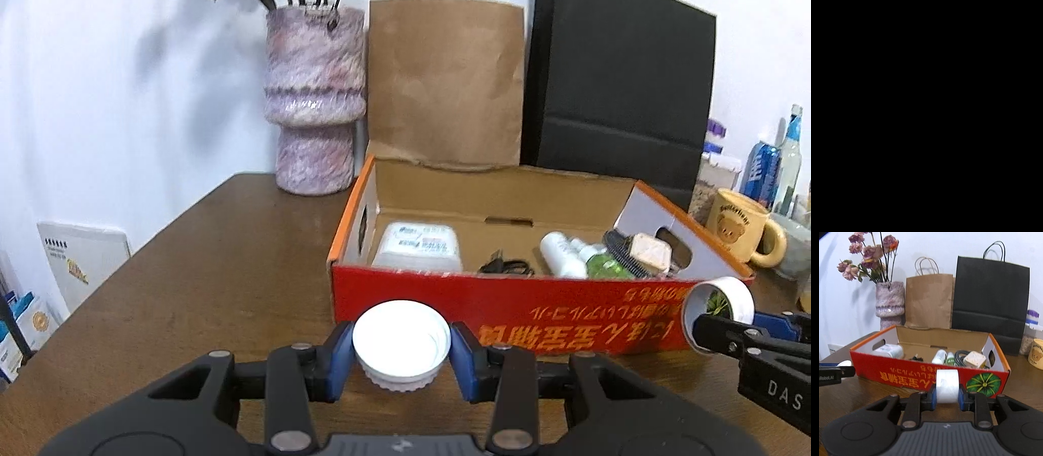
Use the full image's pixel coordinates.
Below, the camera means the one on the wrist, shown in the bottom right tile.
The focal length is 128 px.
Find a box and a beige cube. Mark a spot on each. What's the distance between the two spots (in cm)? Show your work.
Box: pixel (906, 371), depth ≈ 21.8 cm
Beige cube: pixel (975, 360), depth ≈ 28.9 cm
Gap in the image plane ≈ 13.7 cm
Depth gap = 28.9 - 21.8 = 7.1 cm
Straight-line distance = √(gap in the image plane² + depth gap²) = √(13.7² + 7.1²) = 15.4 cm
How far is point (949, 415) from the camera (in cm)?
19.6
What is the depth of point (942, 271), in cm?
45.5
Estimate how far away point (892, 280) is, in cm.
50.5
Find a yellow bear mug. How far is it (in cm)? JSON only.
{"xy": [1042, 354], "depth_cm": 32.6}
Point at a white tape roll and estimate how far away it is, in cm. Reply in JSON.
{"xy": [947, 385], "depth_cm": 12.9}
